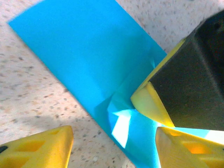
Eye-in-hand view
<question>How far is the sheet located at x=87, y=52 beyond where the jaws currently end, along the gripper axis?</question>
<answer>~0.061 m.</answer>
<question>Which way should the end effector shift to line up with the sheet located at x=87, y=52, left or right?</question>
<answer>Left.</answer>
<question>Measure how far the sheet located at x=87, y=52 sits above or below the gripper's centerline in the wrist view.</question>
<answer>0.040 m up.</answer>
